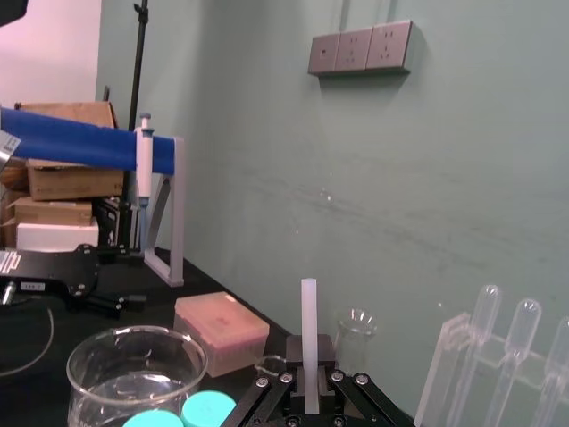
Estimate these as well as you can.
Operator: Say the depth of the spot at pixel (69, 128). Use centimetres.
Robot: That's 54.6cm.
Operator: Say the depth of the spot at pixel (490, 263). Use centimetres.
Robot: That's 59.9cm.
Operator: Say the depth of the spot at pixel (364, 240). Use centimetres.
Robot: That's 78.5cm.
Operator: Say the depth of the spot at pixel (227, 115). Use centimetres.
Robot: That's 118.7cm.
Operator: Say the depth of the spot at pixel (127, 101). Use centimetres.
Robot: That's 190.3cm.
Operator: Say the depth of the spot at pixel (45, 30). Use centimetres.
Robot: That's 209.3cm.
